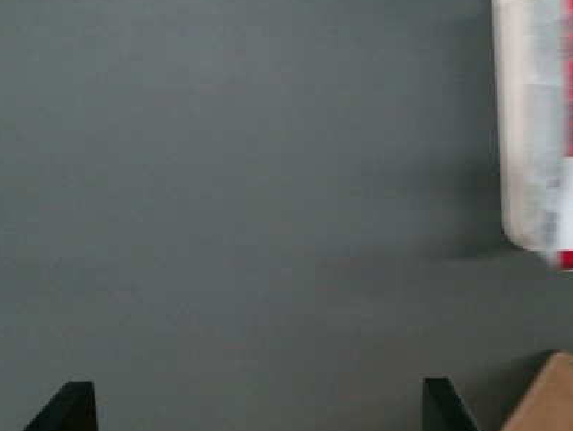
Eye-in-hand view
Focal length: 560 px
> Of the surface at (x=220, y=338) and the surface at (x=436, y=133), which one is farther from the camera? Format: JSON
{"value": "surface at (x=220, y=338)"}
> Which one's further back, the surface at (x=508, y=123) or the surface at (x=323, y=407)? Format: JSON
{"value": "surface at (x=323, y=407)"}
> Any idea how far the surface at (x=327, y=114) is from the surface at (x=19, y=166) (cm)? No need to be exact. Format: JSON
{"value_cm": 31}
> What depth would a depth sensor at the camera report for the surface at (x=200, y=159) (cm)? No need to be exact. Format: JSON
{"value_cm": 54}
